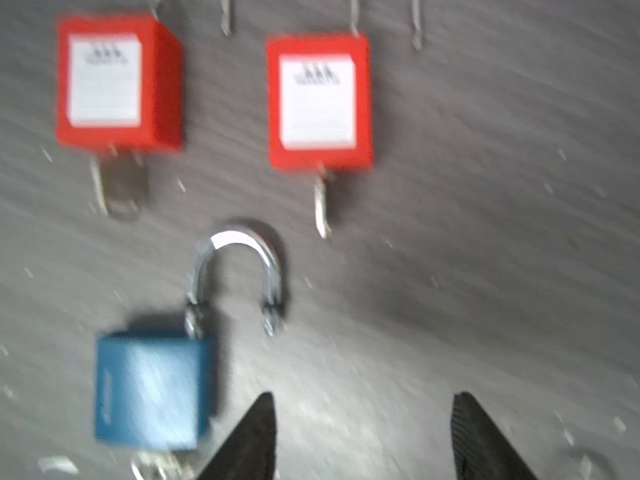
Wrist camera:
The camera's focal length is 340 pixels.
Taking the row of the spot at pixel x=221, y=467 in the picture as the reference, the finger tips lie above it.
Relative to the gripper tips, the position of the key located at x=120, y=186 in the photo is higher.
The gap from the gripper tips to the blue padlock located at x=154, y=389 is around 9.2 cm.
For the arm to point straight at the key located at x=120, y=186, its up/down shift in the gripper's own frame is 3.1 cm up.
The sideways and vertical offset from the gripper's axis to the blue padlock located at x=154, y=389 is 8.1 cm to the left and 3.0 cm down.
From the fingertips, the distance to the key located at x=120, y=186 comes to 13.3 cm.
